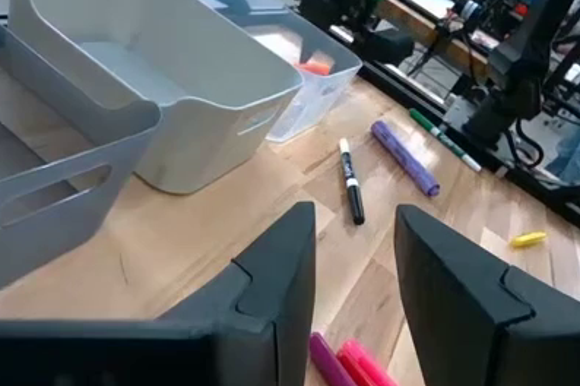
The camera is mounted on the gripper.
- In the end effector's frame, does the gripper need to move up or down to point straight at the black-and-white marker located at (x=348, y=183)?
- Down
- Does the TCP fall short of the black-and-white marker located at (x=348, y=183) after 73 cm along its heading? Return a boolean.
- False
